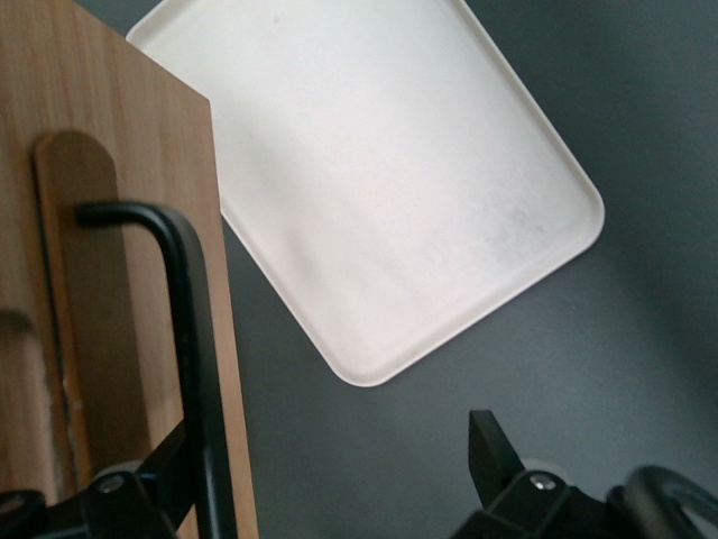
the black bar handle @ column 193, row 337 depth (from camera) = 0.123 metres
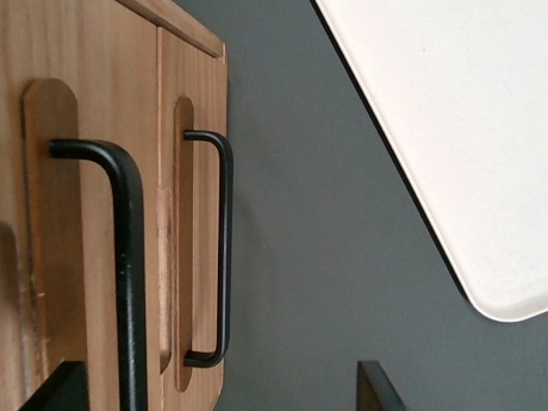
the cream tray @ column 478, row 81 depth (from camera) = 0.396 metres
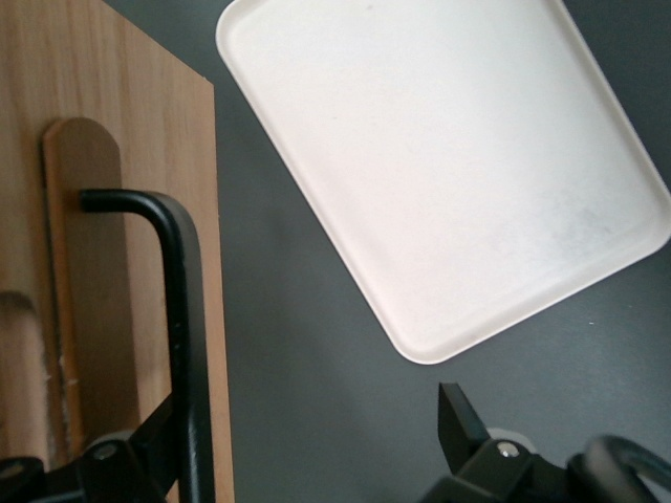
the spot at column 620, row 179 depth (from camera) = 0.352 metres
